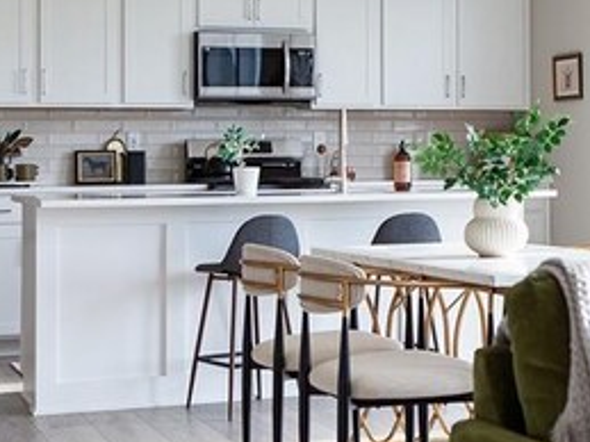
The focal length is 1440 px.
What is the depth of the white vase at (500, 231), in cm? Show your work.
Endpoints: (464, 231), (528, 231)
Real size ≈ 21.1 cm
Size in pixels = 528 − 464 = 64 px
Distance from the camera = focal length × real size / size in pixels = 1440 × 21.1 / 64 = 474.8 cm
